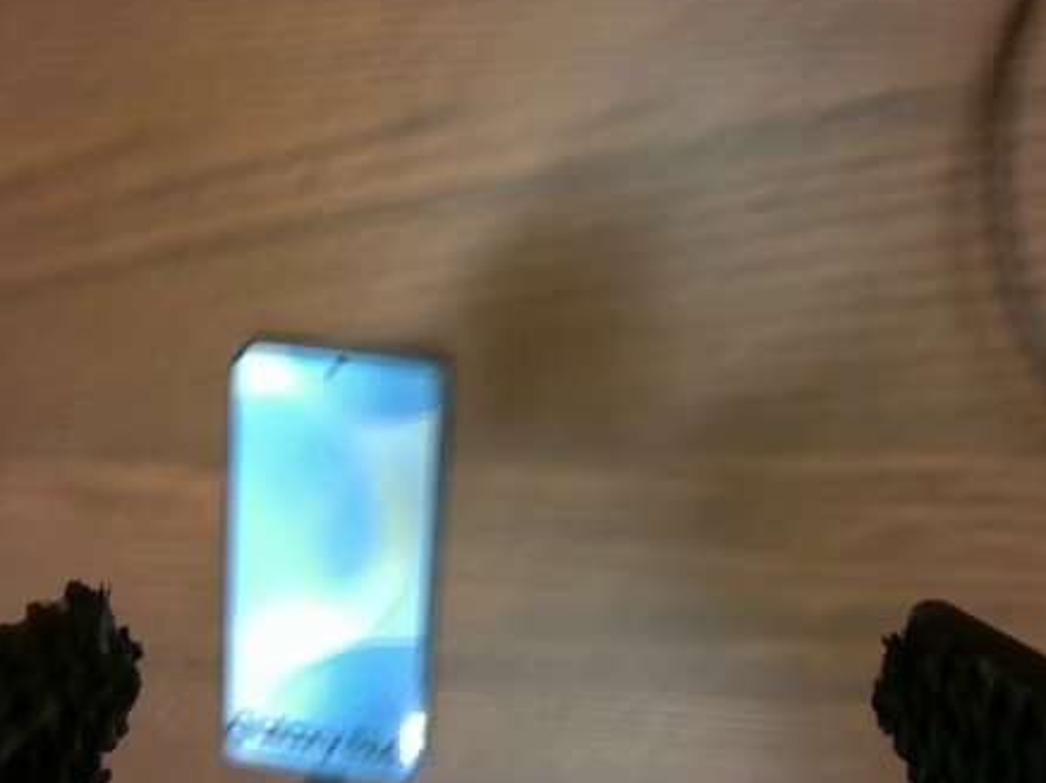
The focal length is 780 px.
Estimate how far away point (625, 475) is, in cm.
26.6
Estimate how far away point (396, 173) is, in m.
0.260
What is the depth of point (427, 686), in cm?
28.1
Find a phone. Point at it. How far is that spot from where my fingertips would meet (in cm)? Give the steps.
Where the fingertips would meet: pixel (525, 638), depth ≈ 9.5 cm
Phone: pixel (338, 413), depth ≈ 26.2 cm
Forward = object depth − fingertip depth = 26.2 − 9.5 = 16.7 cm
Right of the fingertips ≈ -6.4 cm
Down from the fingertips ≈ -1.5 cm
Distance = √(forward² + right² + down²) = √(16.7² + (-6.4)² + (-1.5)²) = 17.9 cm
